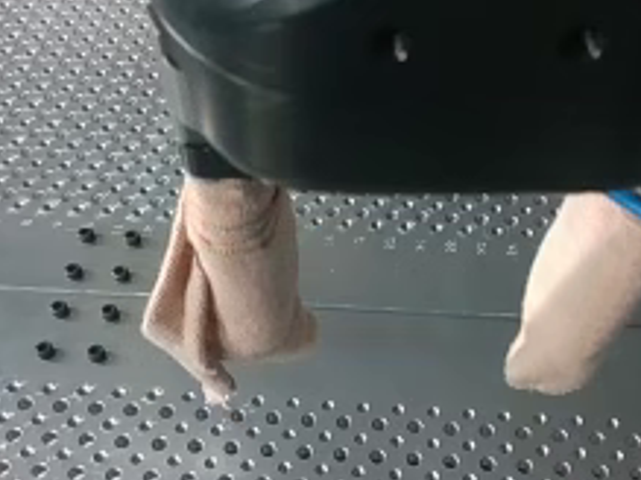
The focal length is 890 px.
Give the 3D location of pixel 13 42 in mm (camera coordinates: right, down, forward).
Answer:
(-244, -157, 732)

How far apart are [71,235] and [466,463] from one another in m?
0.30

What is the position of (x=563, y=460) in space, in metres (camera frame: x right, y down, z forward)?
(0.132, 0.120, 0.474)

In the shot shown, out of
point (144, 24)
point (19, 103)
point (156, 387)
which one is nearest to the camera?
point (156, 387)

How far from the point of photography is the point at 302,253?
1.894ft

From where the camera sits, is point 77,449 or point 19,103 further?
point 19,103

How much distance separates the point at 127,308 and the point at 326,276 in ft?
0.41

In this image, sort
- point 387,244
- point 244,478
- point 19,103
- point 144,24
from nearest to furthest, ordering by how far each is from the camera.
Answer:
point 244,478 < point 387,244 < point 19,103 < point 144,24

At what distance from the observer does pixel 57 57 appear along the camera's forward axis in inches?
28.31

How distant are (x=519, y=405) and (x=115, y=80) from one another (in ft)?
1.31

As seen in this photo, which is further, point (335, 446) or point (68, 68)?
point (68, 68)

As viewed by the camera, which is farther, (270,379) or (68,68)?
(68,68)

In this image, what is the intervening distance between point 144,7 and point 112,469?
1.383ft

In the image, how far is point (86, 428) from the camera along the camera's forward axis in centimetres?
49.9

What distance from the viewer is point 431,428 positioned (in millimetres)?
490

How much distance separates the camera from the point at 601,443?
47.9 cm

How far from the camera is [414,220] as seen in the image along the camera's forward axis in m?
0.59

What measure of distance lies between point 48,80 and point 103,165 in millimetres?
110

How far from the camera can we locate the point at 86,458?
487mm

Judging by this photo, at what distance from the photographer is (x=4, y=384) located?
0.52 m

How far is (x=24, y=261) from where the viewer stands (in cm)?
58.0

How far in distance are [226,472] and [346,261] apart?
16.0cm

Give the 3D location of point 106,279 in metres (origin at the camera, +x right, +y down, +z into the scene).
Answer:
(-0.134, 0.025, 0.567)
